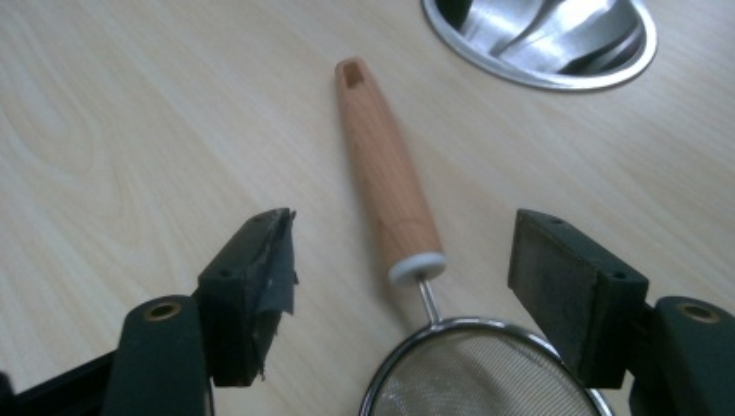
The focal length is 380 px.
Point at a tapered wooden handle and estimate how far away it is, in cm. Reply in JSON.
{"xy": [394, 198], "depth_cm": 13.9}
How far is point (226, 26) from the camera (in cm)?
21.7
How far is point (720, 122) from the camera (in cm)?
20.0
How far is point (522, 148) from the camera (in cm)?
18.4
